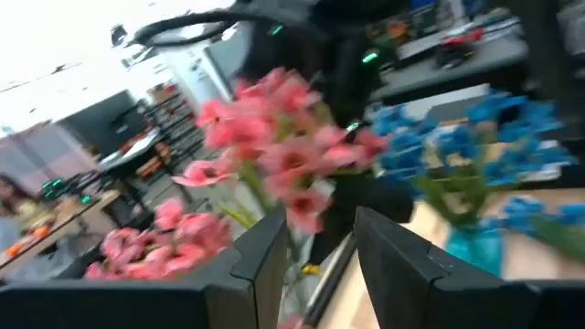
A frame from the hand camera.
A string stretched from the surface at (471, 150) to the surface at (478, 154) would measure 0.9 cm.
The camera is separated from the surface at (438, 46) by 94.3 cm.
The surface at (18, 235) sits 246.2 cm from the camera.
